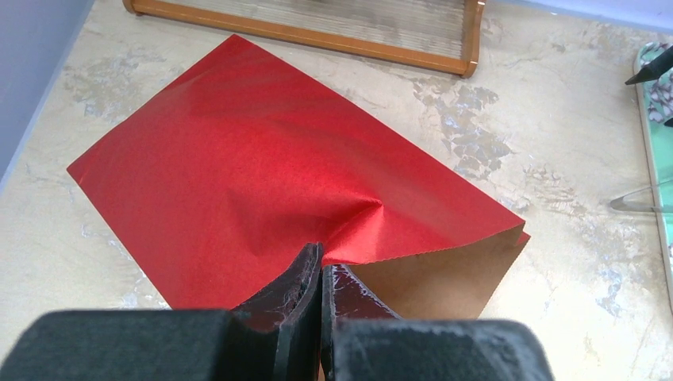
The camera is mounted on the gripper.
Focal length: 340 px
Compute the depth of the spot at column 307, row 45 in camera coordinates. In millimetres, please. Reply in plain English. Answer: The camera's distance to the spot at column 307, row 45 comes out to 495 mm.
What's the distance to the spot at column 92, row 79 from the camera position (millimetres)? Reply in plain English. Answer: Seen from the camera, the spot at column 92, row 79 lies at a depth of 452 mm.
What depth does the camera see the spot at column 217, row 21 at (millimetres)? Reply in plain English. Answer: In this image, the depth of the spot at column 217, row 21 is roughly 469 mm.
